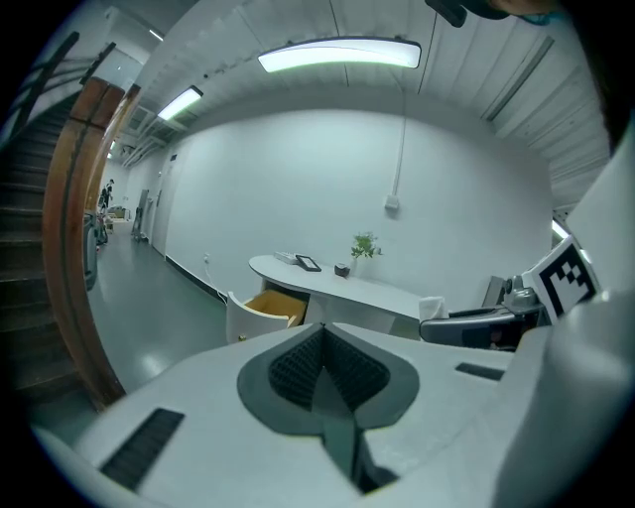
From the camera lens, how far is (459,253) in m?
0.893

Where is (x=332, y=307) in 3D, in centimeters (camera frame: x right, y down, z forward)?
(7.3, 31.8, 83.2)

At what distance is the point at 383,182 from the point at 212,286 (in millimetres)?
1988

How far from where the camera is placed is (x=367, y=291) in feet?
2.415

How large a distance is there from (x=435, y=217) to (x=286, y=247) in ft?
3.902

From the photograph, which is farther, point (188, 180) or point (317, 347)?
point (188, 180)

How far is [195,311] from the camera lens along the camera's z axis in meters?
1.132

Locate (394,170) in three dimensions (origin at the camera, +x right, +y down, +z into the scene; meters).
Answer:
(0.572, -0.633, 1.004)

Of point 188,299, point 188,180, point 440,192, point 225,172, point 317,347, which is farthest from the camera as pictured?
point 188,180

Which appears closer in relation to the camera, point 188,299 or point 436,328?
point 436,328

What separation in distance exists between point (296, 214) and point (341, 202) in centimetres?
38.0

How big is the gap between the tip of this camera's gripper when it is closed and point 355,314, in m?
0.781

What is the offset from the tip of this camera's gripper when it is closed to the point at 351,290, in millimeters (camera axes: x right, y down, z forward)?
(144, 130, 589)

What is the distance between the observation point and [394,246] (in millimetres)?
1021

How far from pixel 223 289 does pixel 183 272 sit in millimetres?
884

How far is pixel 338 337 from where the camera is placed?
0.084 meters

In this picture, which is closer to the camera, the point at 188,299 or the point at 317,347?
the point at 317,347

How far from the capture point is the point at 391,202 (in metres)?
0.983

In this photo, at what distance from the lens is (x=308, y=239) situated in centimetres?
117.8

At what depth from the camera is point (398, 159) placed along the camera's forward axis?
99.1cm

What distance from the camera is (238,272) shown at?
136.4cm

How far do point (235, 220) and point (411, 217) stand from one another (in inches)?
61.34

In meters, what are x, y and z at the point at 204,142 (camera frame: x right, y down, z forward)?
(-1.669, -1.594, 1.557)

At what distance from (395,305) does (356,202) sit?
0.770 m

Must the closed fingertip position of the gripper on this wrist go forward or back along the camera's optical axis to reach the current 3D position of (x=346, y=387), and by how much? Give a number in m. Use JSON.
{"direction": "back", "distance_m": 0.037}

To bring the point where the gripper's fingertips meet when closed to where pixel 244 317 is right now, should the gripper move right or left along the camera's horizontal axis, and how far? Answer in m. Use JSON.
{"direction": "left", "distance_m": 0.250}

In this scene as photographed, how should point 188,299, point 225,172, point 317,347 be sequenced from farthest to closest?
point 225,172 > point 188,299 > point 317,347
